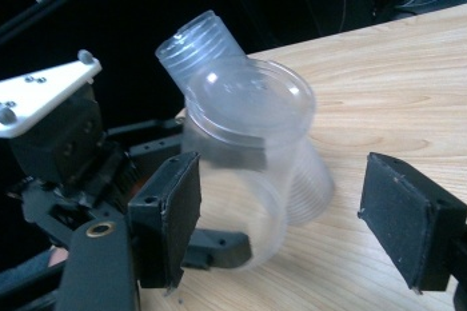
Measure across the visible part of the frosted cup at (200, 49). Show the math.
Real span ~ 4.7 cm
Opposite edges: (168, 71), (228, 31)
Apparent span = sqrt((228 - 168)**2 + (71 - 31)**2) = 72 px
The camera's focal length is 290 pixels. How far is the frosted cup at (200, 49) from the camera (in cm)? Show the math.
Distance = focal length * real span / apparent span = 290 * 4.7 / 72 = 18.9 cm
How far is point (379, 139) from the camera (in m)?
0.291
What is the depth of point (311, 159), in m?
0.247
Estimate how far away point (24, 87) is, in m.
0.143
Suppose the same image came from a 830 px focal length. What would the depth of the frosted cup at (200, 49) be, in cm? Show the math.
Distance = focal length * real span / apparent span = 830 * 4.7 / 72 = 54.2 cm
